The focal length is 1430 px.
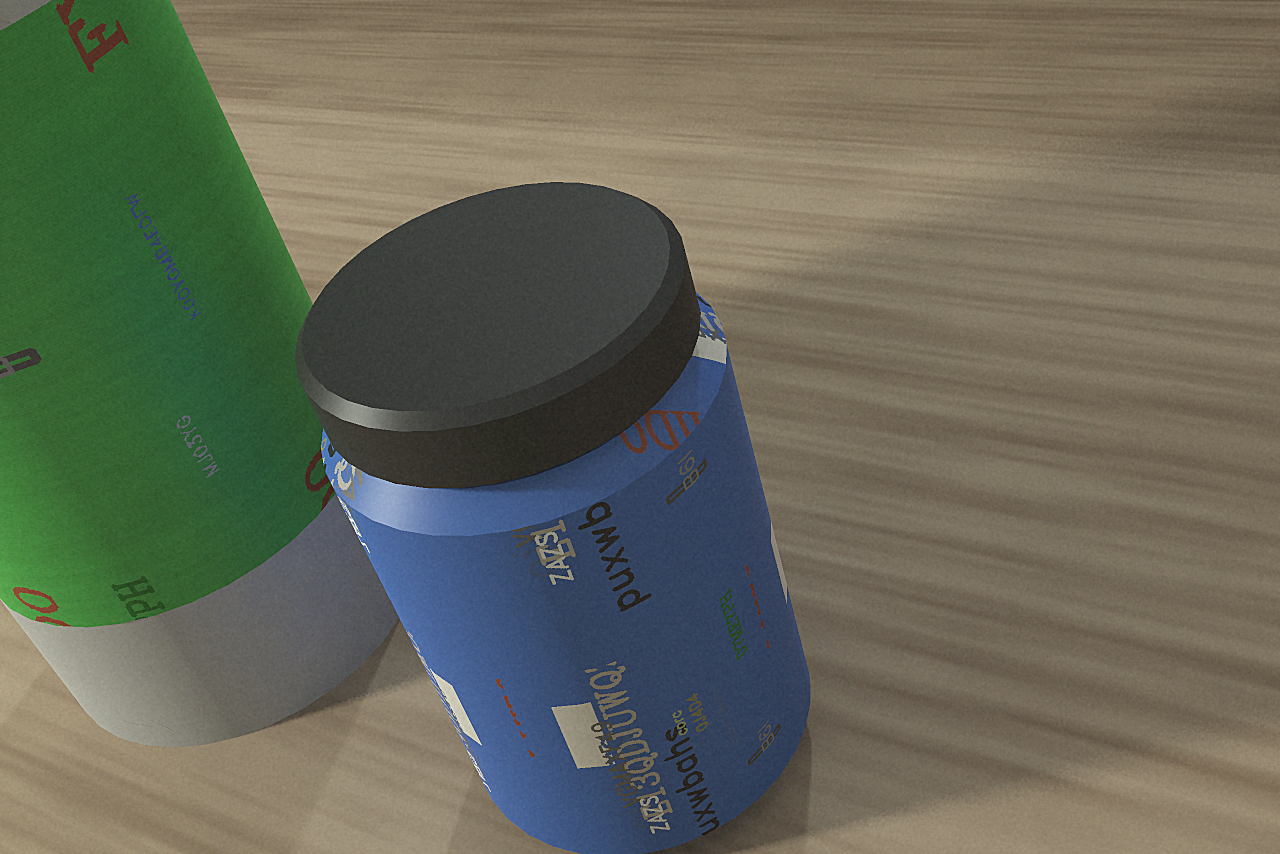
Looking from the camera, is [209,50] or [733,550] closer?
[733,550]

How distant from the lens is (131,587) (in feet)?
0.925

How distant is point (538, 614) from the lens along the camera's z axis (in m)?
0.218

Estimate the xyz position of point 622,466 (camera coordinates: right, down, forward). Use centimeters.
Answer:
(-0.3, 0.6, 20.8)

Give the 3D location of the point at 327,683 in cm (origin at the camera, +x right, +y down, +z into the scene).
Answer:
(-6.9, 5.6, 31.5)

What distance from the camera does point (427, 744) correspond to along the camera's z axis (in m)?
0.298

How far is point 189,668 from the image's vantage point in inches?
11.72

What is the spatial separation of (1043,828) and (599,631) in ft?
0.296

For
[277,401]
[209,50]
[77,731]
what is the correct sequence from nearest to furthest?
1. [277,401]
2. [77,731]
3. [209,50]

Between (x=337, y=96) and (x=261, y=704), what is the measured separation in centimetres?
31.8

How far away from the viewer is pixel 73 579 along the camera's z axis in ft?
0.919

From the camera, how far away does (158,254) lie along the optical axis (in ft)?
0.834

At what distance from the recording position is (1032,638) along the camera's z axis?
0.281 meters

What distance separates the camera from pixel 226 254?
26.9 centimetres

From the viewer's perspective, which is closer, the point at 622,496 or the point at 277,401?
the point at 622,496

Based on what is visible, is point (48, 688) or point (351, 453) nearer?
point (351, 453)

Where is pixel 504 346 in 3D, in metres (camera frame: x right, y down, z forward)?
(-0.020, -0.012, 0.207)

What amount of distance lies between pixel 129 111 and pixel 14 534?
0.086 metres

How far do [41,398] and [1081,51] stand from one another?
1.097 ft

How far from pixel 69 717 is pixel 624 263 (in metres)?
0.195

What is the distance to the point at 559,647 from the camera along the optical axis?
0.730 ft

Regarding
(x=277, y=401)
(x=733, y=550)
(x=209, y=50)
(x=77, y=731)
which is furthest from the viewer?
(x=209, y=50)

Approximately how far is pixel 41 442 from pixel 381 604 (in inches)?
3.50
